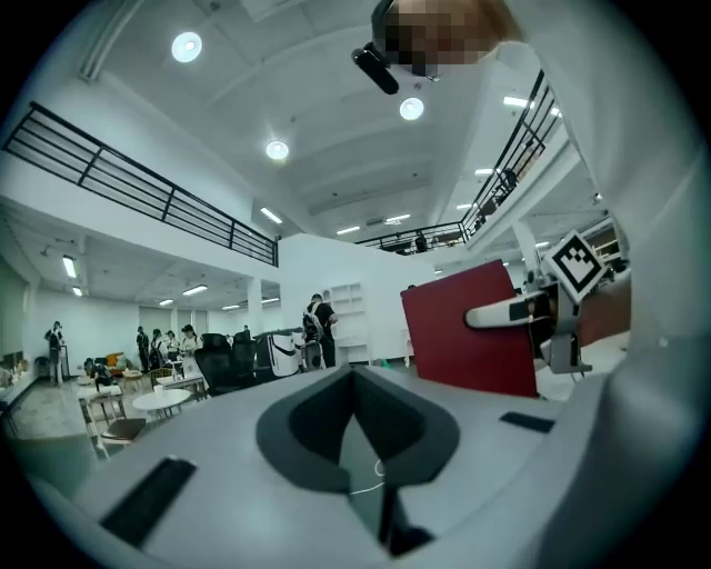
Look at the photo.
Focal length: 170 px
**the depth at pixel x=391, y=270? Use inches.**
It's about 149 in away.

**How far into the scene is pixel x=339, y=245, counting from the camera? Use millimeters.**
I'd say 4160 mm.

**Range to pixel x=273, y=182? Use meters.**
The depth is 4.66 m.

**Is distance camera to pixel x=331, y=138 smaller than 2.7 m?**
no

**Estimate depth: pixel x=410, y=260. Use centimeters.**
It's roughly 378 cm from the lens.

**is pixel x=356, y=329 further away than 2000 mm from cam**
yes

